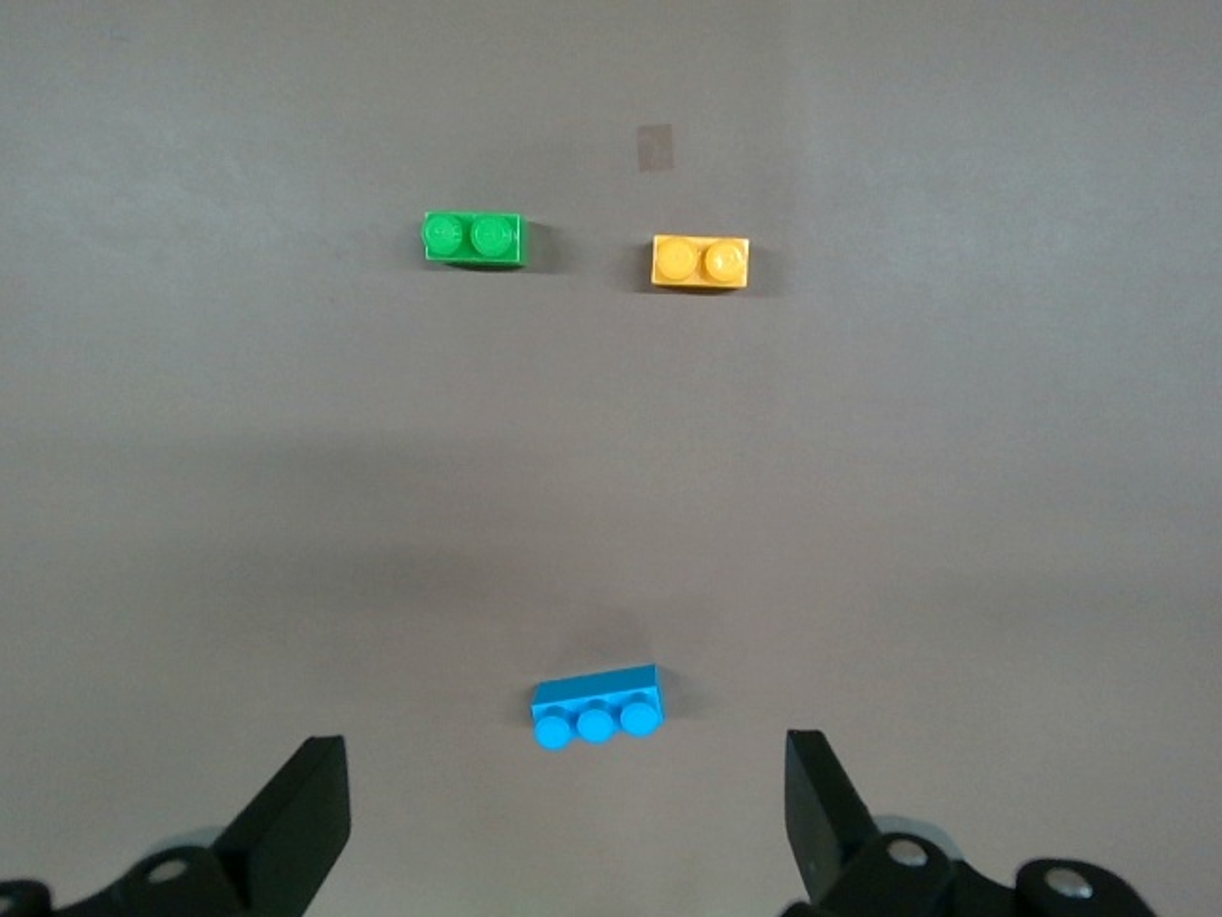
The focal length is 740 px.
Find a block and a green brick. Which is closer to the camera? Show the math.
Block: pixel (600, 705), depth ≈ 54.3 cm
Green brick: pixel (461, 237), depth ≈ 47.8 cm
Depths: 47.8 < 54.3
Closer to the camera: green brick
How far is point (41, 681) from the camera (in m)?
0.595
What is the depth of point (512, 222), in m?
0.481
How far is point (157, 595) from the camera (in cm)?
57.8
